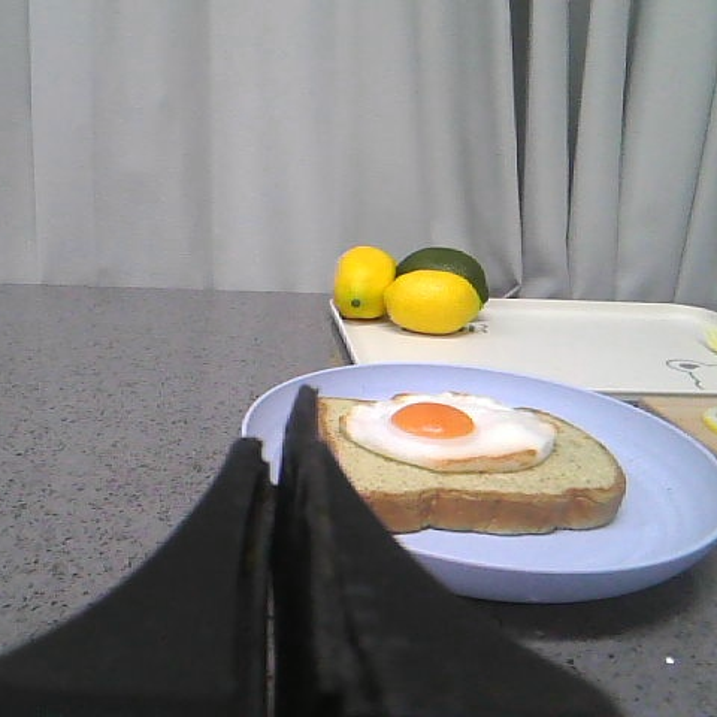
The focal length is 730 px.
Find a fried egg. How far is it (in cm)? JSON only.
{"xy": [438, 432], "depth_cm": 35.5}
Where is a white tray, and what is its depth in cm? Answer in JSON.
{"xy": [623, 350], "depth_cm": 62.9}
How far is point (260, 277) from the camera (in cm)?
80.8
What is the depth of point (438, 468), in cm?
33.6
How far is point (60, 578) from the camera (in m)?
0.290
